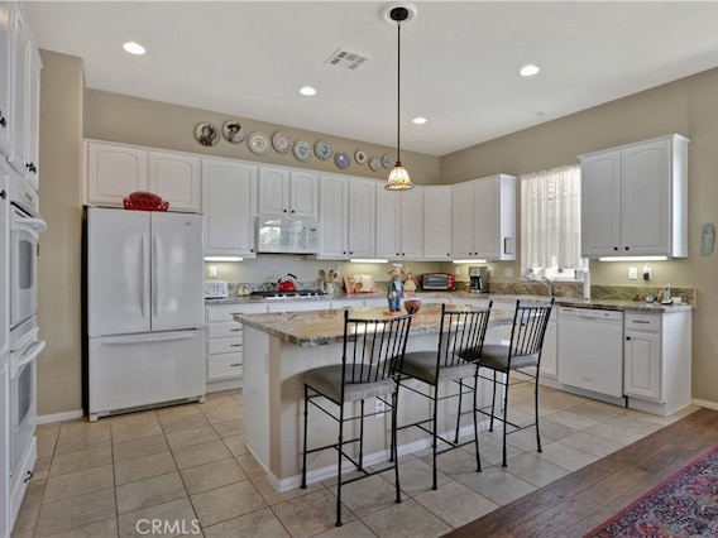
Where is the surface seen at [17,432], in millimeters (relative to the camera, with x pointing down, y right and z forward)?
(816, -1701, 2200)

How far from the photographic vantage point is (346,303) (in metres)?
5.13

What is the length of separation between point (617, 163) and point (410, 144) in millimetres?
2870

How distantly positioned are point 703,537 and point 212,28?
4.30 m

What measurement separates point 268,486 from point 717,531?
2.35 meters

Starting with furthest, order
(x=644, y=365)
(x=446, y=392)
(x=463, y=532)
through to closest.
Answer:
1. (x=644, y=365)
2. (x=446, y=392)
3. (x=463, y=532)

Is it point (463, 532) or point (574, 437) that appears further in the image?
point (574, 437)

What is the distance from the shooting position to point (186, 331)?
402cm

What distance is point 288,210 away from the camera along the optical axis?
513cm

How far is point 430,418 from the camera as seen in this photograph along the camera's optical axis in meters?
3.00

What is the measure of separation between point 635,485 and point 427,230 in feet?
13.8

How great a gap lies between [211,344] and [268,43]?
282 centimetres

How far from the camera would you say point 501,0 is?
280cm

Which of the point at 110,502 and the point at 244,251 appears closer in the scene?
the point at 110,502

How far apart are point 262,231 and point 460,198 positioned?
281 centimetres

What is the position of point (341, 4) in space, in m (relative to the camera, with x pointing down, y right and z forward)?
(-1.77, -0.11, 2.87)

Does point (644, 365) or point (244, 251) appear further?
point (244, 251)

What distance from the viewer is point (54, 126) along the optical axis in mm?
3662

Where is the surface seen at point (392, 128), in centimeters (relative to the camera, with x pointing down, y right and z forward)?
(-181, 43, 548)

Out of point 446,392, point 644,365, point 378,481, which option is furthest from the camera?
point 644,365

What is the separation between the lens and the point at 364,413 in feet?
8.96

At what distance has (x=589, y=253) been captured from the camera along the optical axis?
4.38 m

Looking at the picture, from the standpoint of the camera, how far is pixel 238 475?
105 inches
